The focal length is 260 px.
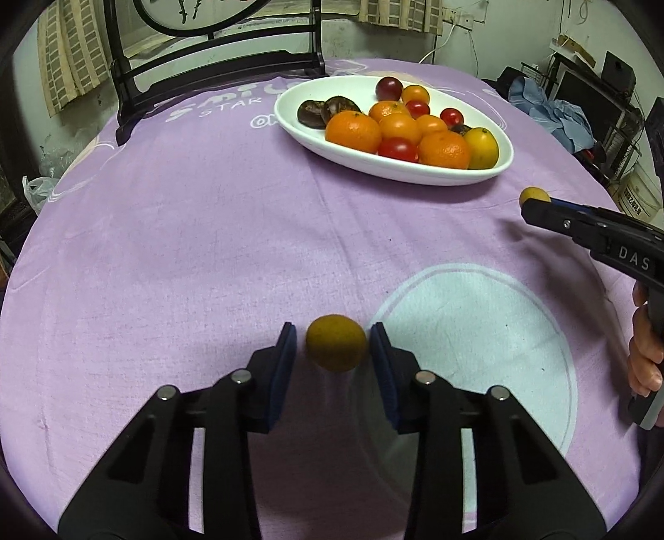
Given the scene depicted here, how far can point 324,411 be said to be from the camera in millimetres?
103

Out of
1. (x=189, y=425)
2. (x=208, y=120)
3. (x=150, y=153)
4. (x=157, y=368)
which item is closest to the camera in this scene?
(x=189, y=425)

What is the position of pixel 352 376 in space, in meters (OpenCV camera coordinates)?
(0.010, 0.054, 0.114)

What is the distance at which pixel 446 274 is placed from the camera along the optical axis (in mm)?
146

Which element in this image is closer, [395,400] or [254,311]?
[395,400]

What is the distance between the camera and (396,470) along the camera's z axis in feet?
0.281

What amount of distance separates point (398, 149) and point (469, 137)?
0.072 meters

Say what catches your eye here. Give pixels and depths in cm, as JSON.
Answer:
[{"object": "purple tablecloth", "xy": [208, 233], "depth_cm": 15.8}, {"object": "small yellow fruit", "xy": [336, 343], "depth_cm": 10.6}]

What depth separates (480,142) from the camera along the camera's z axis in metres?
0.167

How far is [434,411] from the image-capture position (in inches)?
2.37

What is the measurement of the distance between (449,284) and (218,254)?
0.143 m

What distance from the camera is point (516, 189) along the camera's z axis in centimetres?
20.3

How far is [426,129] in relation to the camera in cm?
19.3

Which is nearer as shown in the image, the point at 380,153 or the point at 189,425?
the point at 189,425

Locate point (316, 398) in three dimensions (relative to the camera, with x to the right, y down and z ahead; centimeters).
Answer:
(-0.7, 6.2, 10.7)

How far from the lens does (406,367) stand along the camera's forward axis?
0.085 meters

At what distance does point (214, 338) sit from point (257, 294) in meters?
0.034

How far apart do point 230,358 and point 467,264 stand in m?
0.152
